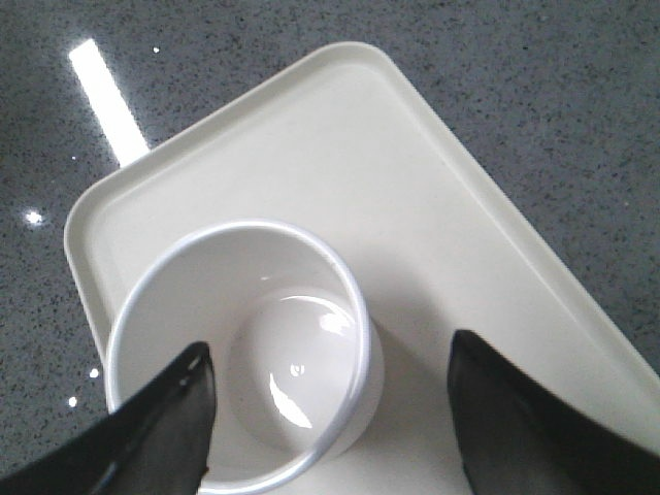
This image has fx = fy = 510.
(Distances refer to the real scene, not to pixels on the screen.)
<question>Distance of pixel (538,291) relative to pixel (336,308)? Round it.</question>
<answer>~10 centimetres</answer>
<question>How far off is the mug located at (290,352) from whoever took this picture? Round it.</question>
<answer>~26 centimetres</answer>
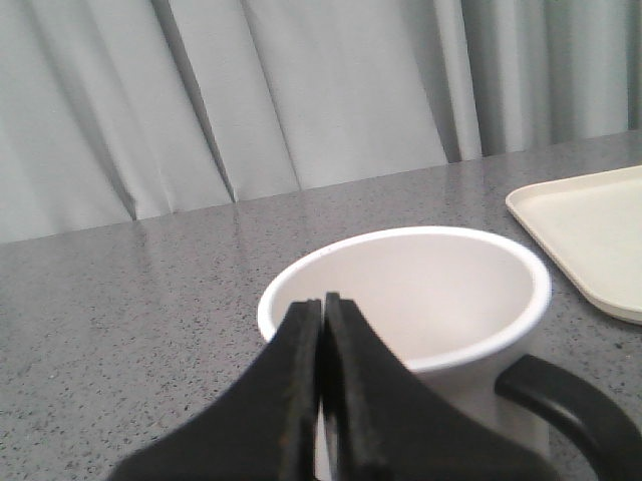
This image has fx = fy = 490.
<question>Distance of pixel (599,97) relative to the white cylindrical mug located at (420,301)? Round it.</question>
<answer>~51 centimetres</answer>
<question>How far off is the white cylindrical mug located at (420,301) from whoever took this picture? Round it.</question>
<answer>~21 centimetres</answer>
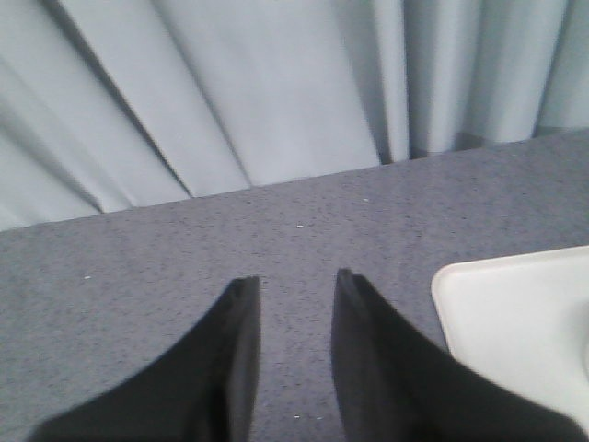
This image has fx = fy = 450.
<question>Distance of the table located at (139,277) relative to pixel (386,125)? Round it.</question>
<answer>~38 centimetres</answer>
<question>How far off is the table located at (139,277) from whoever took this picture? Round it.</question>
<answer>~59 centimetres</answer>
